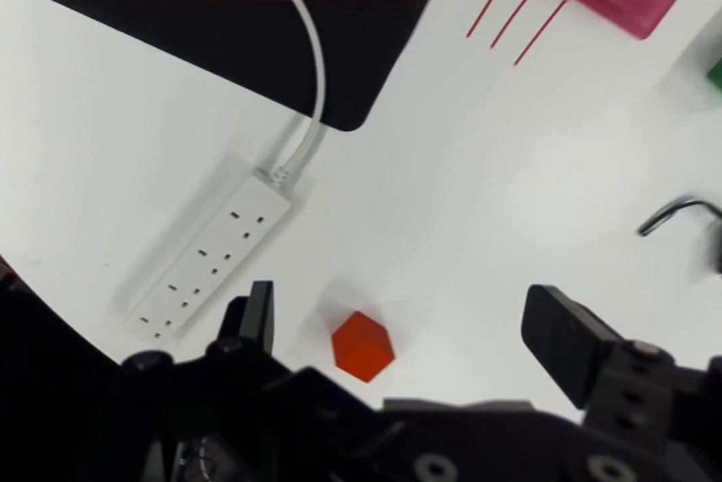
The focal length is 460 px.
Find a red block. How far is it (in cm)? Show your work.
Pixel: (362, 347)
Endpoints: (339, 325), (383, 369)
Size in the image = √((383 - 339)² + (369 - 325)²) = 62 px
Physical size ≈ 6.9 cm
Depth = focal length × physical size / size in the image = 460 × 6.9 / 62 = 51.2 cm
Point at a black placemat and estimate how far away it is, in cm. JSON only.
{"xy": [233, 41], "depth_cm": 38.7}
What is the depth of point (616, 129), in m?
0.447
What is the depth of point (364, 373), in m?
0.519
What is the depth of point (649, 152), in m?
0.460
